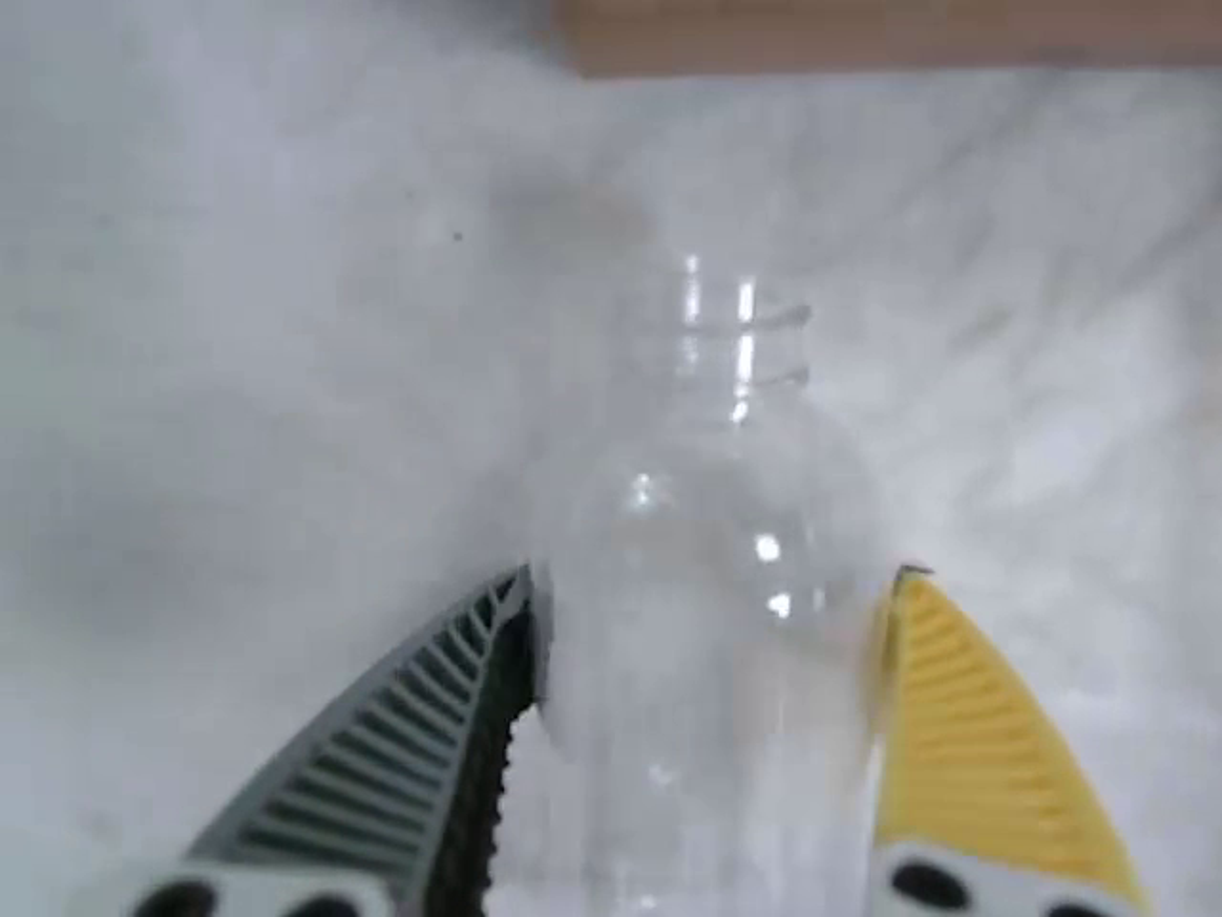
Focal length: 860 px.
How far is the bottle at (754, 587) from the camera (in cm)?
12.1
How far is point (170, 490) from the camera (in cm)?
12.5
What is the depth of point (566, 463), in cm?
12.1
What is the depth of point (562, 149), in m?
0.111
